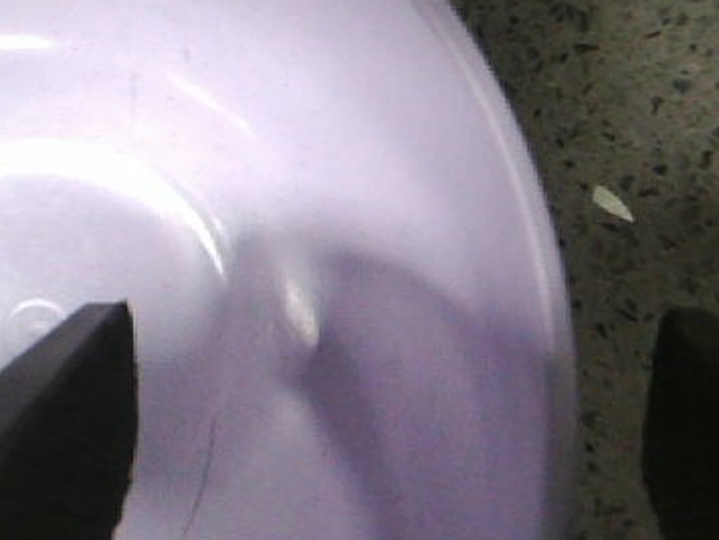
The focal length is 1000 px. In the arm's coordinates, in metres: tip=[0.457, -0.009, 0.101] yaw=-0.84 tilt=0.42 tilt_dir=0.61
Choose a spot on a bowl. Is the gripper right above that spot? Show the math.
Bowl: pixel (61, 81)
Spot straight below the gripper: (394, 358)
Error right in the image ≈ -0.050 m
Error up in the image ≈ 0.038 m
Image right, in the arm's axes = (cos(yaw), sin(yaw)) = (cos(-0.84), sin(-0.84)) = (0.667, -0.745)
Image up, in the arm's axes = (-sin(yaw), cos(yaw)) = (0.745, 0.667)
Move = error right · image right + error up · image up = -0.050 · (0.667, -0.745) + 0.038 · (0.745, 0.667) = (-0.005, 0.063) m
New position = tip + move = (0.457, -0.009) + (-0.005, 0.063) = (0.452, 0.054) m
Length of the move = √((-0.005)² + 0.063²) = 0.063 m
Lined up (within 0.02 m)? 0.063 ≥ 0.02, so no
